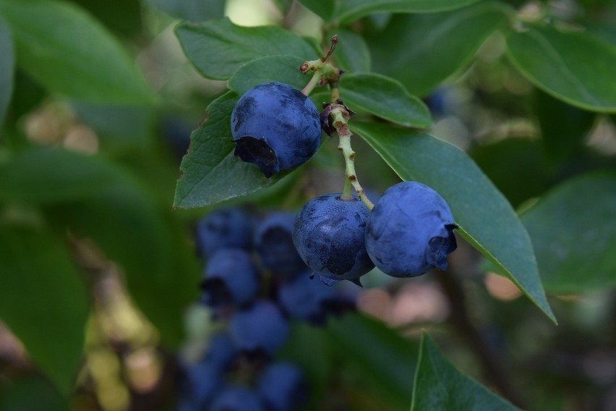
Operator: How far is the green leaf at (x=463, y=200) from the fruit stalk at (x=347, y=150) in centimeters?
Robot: 2.1 centimetres
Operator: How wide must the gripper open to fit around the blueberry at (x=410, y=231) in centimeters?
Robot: 1.2 centimetres
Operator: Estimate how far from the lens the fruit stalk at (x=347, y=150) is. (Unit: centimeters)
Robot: 13.4 centimetres
